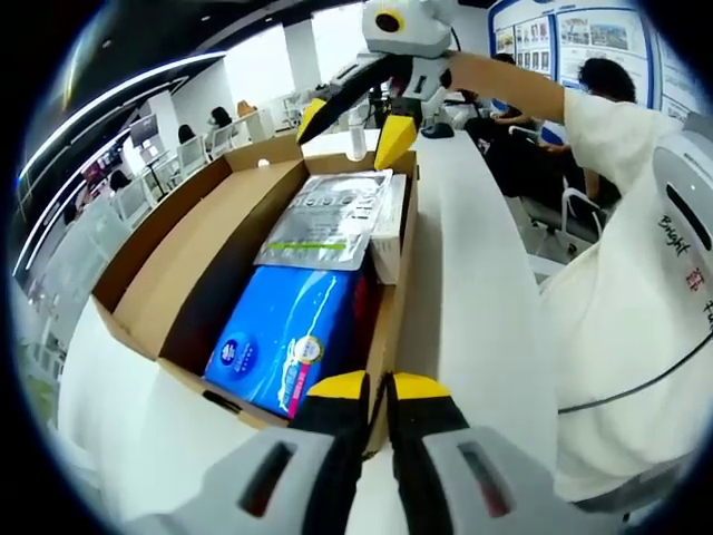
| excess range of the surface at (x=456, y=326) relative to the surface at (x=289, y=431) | 148 mm |
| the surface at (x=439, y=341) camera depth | 194 mm |
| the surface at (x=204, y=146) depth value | 2047 mm |
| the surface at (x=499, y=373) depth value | 165 mm |
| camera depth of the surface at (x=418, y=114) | 152 mm |
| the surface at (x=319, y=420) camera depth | 63 mm |
